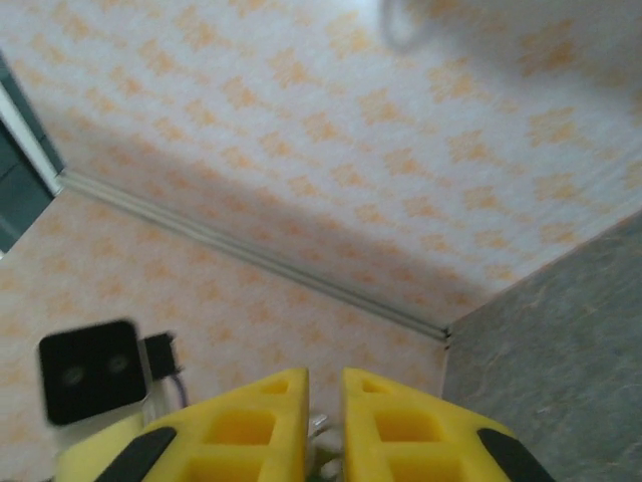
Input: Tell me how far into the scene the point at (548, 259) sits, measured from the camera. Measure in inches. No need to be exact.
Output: 24 in
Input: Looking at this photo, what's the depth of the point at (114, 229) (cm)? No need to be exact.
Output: 87 cm
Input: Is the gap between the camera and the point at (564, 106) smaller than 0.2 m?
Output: no
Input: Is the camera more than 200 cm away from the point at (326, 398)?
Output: no
